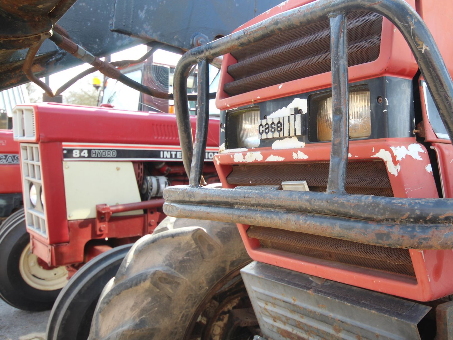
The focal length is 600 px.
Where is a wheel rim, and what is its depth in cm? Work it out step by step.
Location: (41, 272)
Edges: (18, 259), (63, 286)
Apparent size = √((63 − 18)² + (286 − 259)²) = 52 px
Physical size ≈ 36.5 cm
Depth = focal length × physical size / apparent size = 600 × 36.5 / 52 = 421.2 cm
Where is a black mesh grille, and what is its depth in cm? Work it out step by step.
Location: (335, 250)
Edges: (246, 232), (412, 265)
Apparent size = √((412 − 246)² + (265 − 232)²) = 169 px
Physical size ≈ 47.5 cm
Depth = focal length × physical size / apparent size = 600 × 47.5 / 169 = 168.6 cm
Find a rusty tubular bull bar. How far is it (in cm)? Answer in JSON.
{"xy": [334, 202], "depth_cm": 139.3}
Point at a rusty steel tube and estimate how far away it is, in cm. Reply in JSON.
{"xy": [370, 227], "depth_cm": 135.8}
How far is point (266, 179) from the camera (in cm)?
185.1
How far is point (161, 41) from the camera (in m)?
2.983
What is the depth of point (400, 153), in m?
1.462
